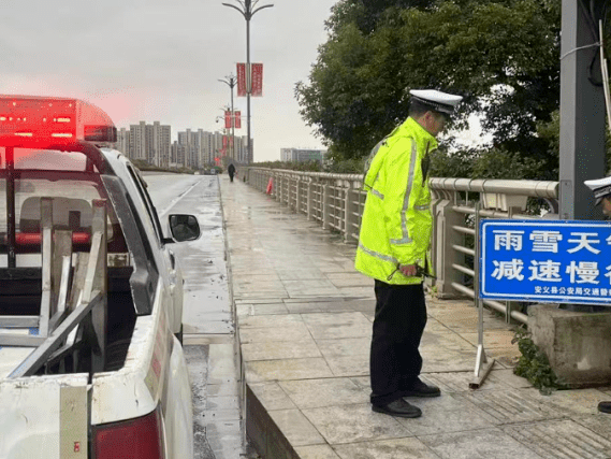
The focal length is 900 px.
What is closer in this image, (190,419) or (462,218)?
(190,419)

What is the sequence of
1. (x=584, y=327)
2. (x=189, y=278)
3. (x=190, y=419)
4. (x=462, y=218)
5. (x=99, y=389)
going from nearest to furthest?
(x=99, y=389), (x=190, y=419), (x=584, y=327), (x=462, y=218), (x=189, y=278)

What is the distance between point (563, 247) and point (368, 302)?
4002mm

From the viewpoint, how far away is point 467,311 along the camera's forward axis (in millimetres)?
8710

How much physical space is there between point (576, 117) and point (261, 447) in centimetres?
288

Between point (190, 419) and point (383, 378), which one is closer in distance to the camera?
point (190, 419)

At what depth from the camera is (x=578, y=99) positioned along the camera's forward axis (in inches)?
229

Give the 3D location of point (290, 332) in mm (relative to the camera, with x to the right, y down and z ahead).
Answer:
(-126, 877, 7703)

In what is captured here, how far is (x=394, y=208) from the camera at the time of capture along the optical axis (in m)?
5.00

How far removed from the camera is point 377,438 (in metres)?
4.76

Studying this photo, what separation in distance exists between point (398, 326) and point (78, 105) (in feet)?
7.21

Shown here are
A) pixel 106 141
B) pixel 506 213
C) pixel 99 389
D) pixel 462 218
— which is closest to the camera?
pixel 99 389

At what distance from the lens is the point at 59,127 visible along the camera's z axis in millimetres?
3805

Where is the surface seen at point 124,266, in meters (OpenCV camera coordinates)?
(-0.92, 0.19, 4.61)

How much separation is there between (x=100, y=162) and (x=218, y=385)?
12.3ft

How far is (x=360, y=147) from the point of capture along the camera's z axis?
2203cm

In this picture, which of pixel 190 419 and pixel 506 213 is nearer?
pixel 190 419

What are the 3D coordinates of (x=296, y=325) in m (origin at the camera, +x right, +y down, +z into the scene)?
(-0.07, 0.85, 8.06)

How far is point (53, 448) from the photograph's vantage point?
6.17 feet

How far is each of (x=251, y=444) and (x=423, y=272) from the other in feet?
4.99

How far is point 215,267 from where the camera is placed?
48.5 feet

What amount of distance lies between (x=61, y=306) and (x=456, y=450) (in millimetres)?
2216

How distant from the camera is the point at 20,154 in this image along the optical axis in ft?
14.6
